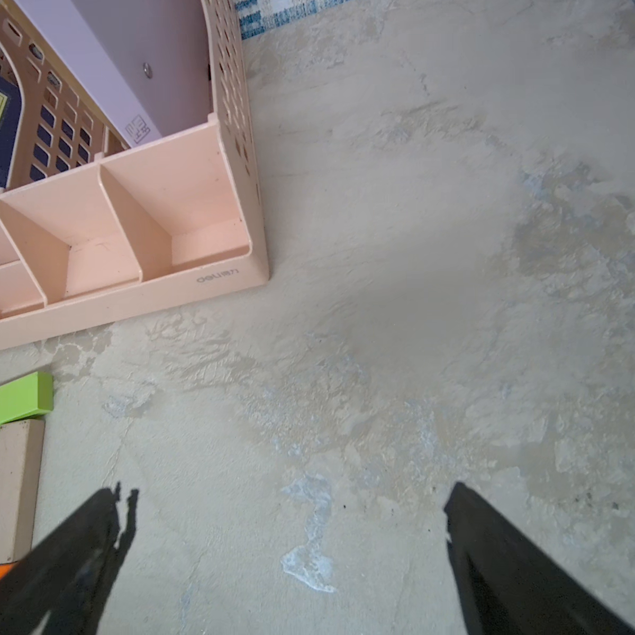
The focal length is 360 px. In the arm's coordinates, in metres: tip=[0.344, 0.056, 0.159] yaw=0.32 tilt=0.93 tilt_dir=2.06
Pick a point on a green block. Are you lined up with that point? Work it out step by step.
Green block: pixel (21, 400)
Where the gripper would land if lowered vertically: (333, 508)
Gap right in the picture ≈ -0.242 m
Gap up in the picture ≈ 0.068 m
Picture right, in the arm's axes = (cos(yaw), sin(yaw)) = (cos(0.32), sin(0.32)) = (0.949, 0.315)
Picture up, in the arm's axes = (-sin(yaw), cos(yaw)) = (-0.315, 0.949)
Move = gap right × picture right + gap up × picture up = -0.242 × (0.949, 0.315) + 0.068 × (-0.315, 0.949) = (-0.251, -0.012) m
Goal = tip + move = (0.344, 0.056) + (-0.251, -0.012) = (0.093, 0.044) m
Distance to move = √((-0.251)² + (-0.012)²) = 0.251 m
Lined up (within 0.02 m)? 0.251 ≥ 0.02, so no
